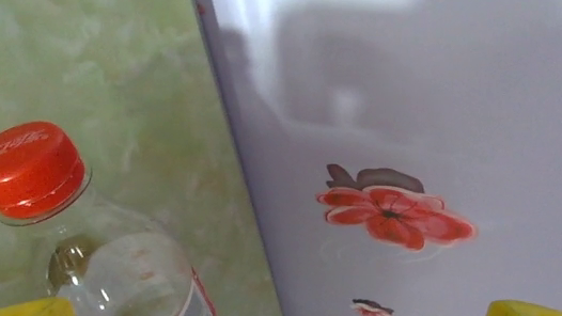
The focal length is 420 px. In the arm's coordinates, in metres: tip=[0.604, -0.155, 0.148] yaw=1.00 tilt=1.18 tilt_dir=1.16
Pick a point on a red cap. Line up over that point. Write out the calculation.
Red cap: pixel (30, 171)
Where the gripper would land: (21, 220)
Offset right in the picture ≈ 0.004 m
Offset up in the picture ≈ 0.016 m
Picture right, in the arm's axes = (cos(yaw), sin(yaw)) = (cos(1.00), sin(1.00)) = (0.540, 0.841)
Picture up, in the arm's axes = (-sin(yaw), cos(yaw)) = (-0.841, 0.540)
Move = offset right × picture right + offset up × picture up = 0.004 × (0.540, 0.841) + 0.016 × (-0.841, 0.540) = (-0.011, 0.012) m
Target = tip + move = (0.604, -0.155) + (-0.011, 0.012) = (0.593, -0.143) m
Length of the move = √((-0.011)² + 0.012²) = 0.016 m
Lined up to begin with (within 0.02 m)? 0.016 < 0.02, so yes
